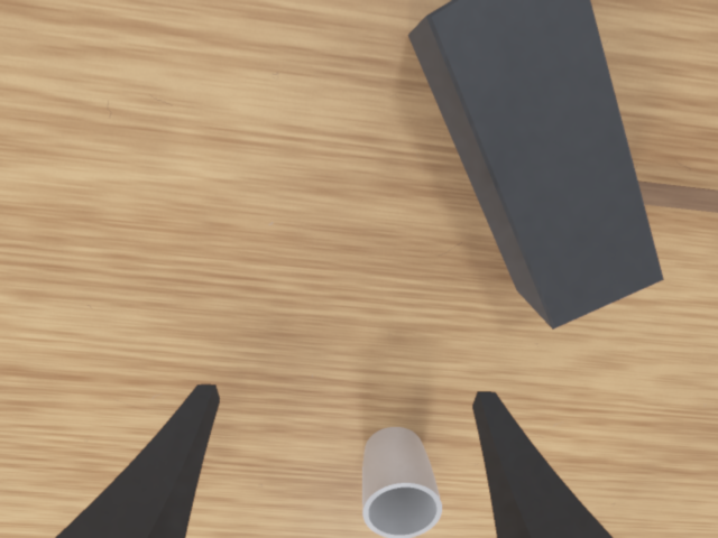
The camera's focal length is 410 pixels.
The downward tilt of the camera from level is 68°.
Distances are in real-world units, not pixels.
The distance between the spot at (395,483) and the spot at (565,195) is 5in.
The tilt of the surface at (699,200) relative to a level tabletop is 0°.
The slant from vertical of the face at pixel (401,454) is 3°.
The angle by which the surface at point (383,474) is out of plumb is 1°.
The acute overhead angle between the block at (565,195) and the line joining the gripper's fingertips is 60°.
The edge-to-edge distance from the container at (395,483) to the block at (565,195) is 3in.
